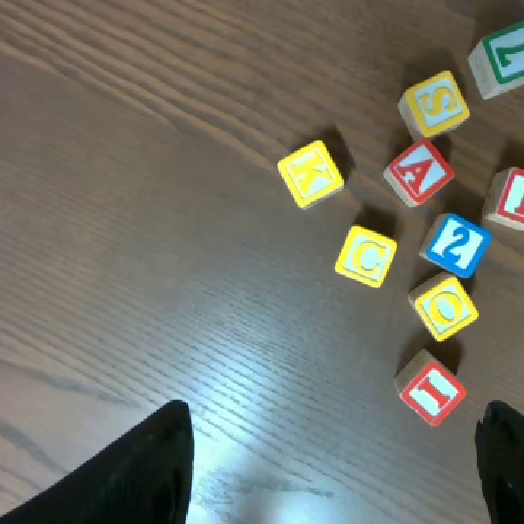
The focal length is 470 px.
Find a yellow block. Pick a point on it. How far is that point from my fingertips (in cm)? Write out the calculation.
Where the fingertips would meet: at (326, 430), depth ≈ 9.5 cm
Yellow block: at (309, 172), depth ≈ 27.5 cm
Forward = object depth - fingertip depth = 27.5 - 9.5 = 18.0 cm
Right of the fingertips ≈ -1.2 cm
Down from the fingertips ≈ -8.6 cm
Distance = √(forward² + right² + down²) = √(18.0² + (-1.2)² + (-8.6)²) = 20.0 cm
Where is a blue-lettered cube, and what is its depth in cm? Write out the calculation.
Pixel: (454, 245)
Opposite edges: (429, 231), (481, 257)
Apparent span = √((481 - 429)² + (257 - 231)²) = 58 px
Actual span ≈ 3.4 cm
Depth = focal length × actual span / apparent span = 470 × 3.4 / 58 = 27.6 cm
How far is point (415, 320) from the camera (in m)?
0.311
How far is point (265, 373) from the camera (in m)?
0.315
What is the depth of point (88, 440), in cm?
32.0
